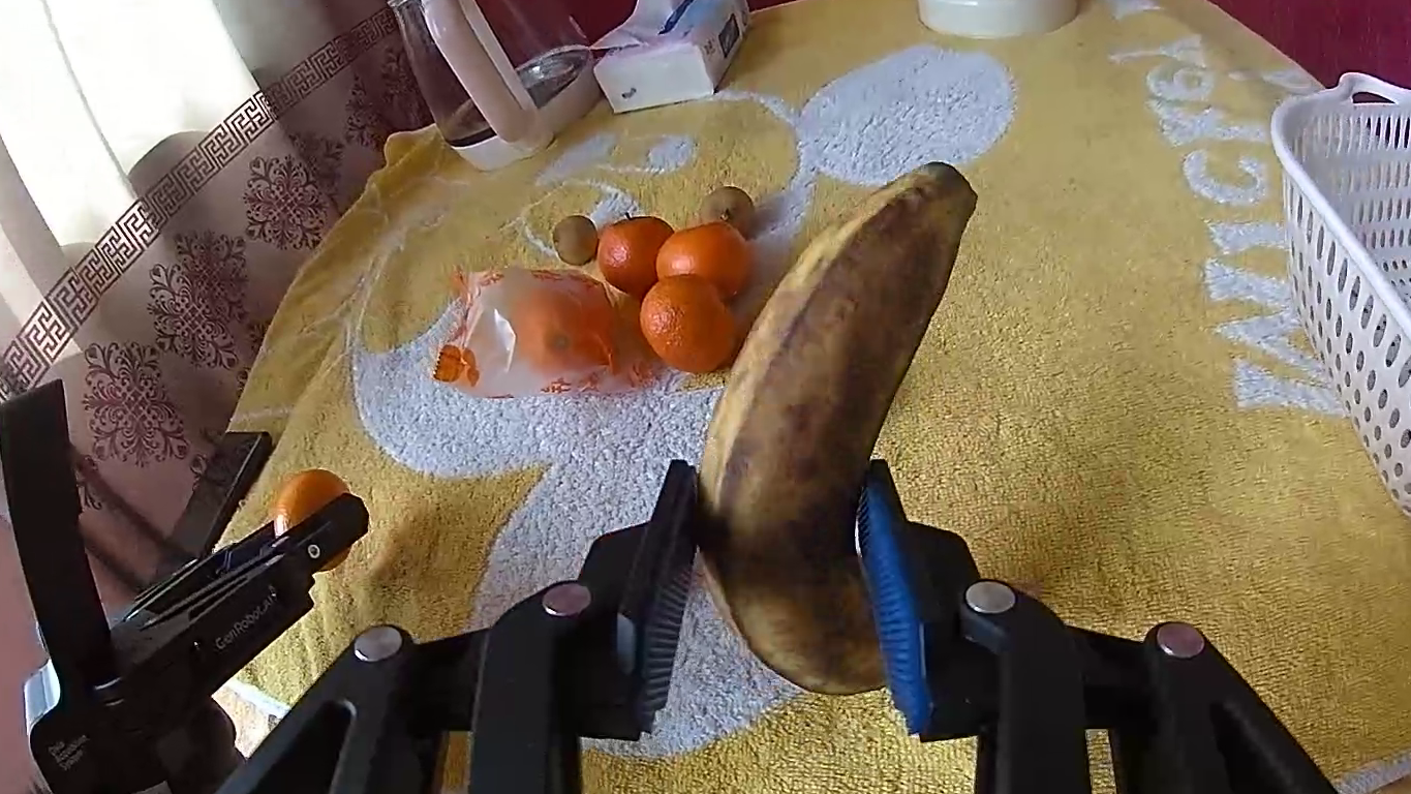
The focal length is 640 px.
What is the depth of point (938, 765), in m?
0.13
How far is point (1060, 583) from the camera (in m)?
0.16
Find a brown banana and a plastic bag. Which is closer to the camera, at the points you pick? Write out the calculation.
Brown banana: pixel (822, 364), depth ≈ 10.4 cm
Plastic bag: pixel (534, 331), depth ≈ 23.7 cm
Compare the depths: 10.4 < 23.7
Closer to the camera: brown banana
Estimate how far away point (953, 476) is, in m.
0.19
